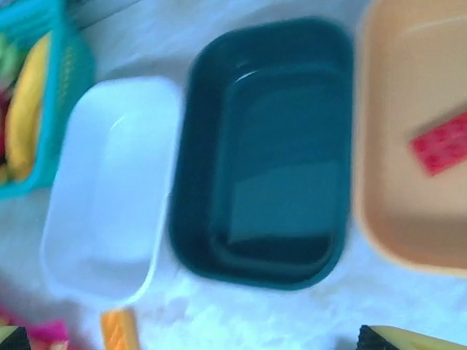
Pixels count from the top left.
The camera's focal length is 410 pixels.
Suppose a robot drags the white container at (112, 185) a little to the right. Relative to the image, is that away from the centre or toward the centre? Answer: toward the centre
If a hand at the photo's centre retreats from the white container at (112, 185), does it go left or right? Answer: right
Which edge of the image, right or left, is the gripper closer to than the yellow brick at (116, 323) is? Answer: right
To close the horizontal gap between the yellow brick at (116, 323) and the gripper by moving only the yellow brick at (116, 323), should it be shifted left or right? Answer: right
